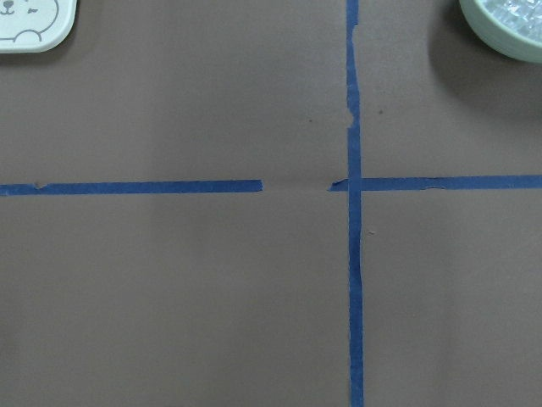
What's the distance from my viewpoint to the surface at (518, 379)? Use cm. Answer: about 27.5 centimetres
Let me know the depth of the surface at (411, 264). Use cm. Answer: about 29.3 centimetres
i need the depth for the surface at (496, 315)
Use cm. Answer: about 28.2 centimetres
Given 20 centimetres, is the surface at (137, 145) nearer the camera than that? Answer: no
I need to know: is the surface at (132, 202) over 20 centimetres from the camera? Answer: yes
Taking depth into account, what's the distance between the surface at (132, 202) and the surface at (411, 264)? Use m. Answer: about 0.226 metres
